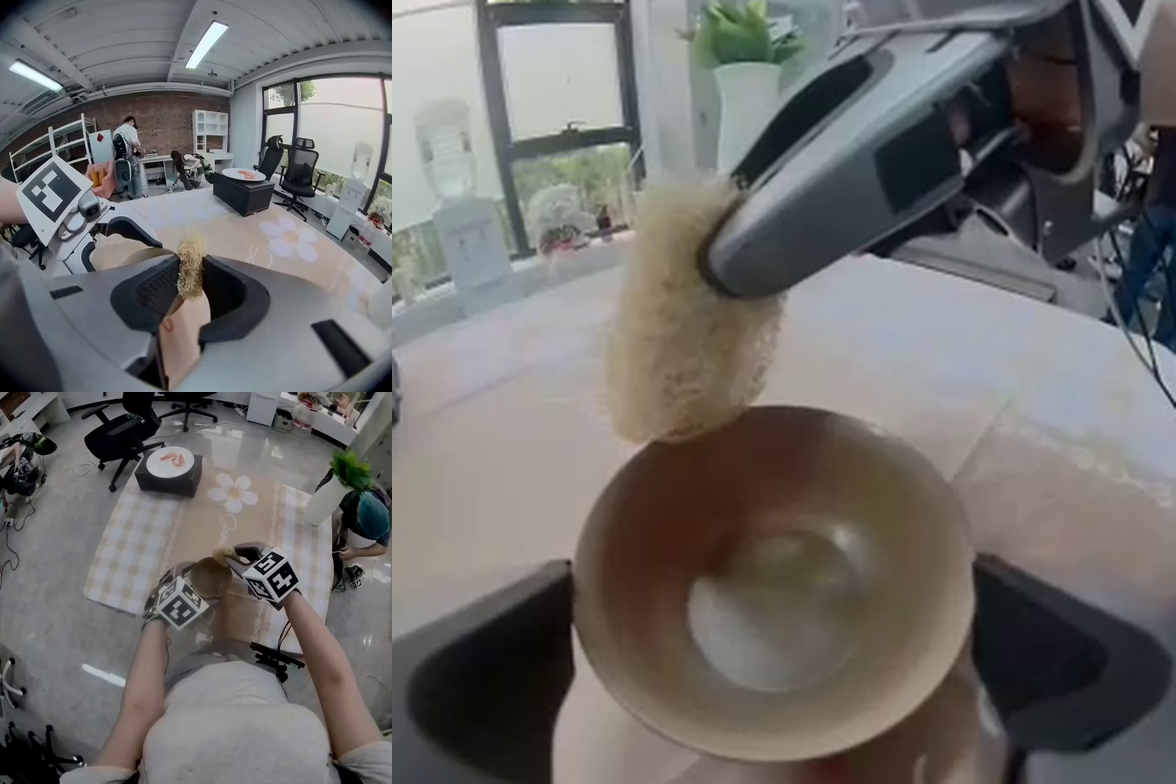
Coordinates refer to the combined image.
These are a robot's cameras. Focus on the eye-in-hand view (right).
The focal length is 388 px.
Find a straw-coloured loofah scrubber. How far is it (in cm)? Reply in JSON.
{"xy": [688, 335], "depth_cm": 11.6}
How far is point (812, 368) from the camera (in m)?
0.26
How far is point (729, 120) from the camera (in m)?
0.41
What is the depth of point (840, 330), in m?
0.31
